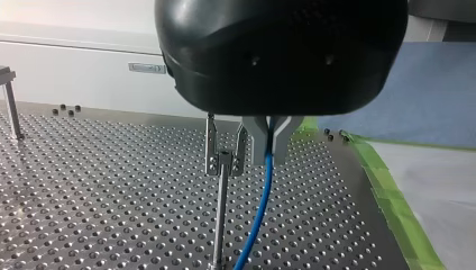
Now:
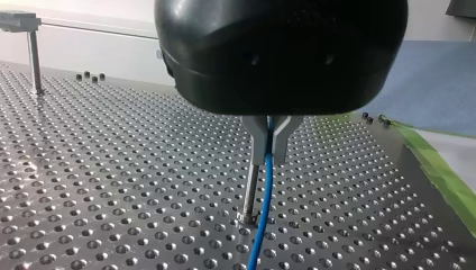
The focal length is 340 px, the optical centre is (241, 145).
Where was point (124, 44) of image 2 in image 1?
[95, 59]
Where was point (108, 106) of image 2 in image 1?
[86, 146]
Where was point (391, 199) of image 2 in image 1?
[341, 230]
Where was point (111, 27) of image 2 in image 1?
[81, 43]
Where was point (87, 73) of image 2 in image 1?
[62, 106]
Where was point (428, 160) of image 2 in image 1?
[378, 180]
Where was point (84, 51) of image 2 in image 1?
[56, 67]
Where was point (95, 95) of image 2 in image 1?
[73, 133]
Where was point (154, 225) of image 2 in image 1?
out of view
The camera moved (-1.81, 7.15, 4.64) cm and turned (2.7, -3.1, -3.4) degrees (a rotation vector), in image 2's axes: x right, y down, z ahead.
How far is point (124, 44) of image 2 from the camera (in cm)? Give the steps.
In image 1: (95, 59)
Lens distortion: small
With the camera's turn undone = (95, 59) rotated by (-2.7, 3.1, 3.4) degrees = (122, 70)
Disparity in y = 70 - 44 = 26 px
Pixels from centre = 70 - 145 = -75 px
Depth = (focal length · move down - pixels from centre · move ahead) / disparity = (340 · 7.15 - (-75) · 4.64) / 26 = (2431 - (-348)) / 26 = 2779 / 26 = 106.9 cm
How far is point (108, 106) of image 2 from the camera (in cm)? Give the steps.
In image 1: (86, 146)
Lens distortion: small
With the camera's turn undone = (86, 146) rotated by (-2.7, 3.1, 3.4) degrees = (107, 153)
Disparity in y = 153 - 106 = 47 px
Pixels from centre = 153 - 145 = 8 px
Depth = (focal length · move down - pixels from centre · move ahead) / disparity = (340 · 7.15 - 8 · 4.64) / 47 = (2431 - 37.12) / 47 = 2393.88 / 47 = 50.9 cm
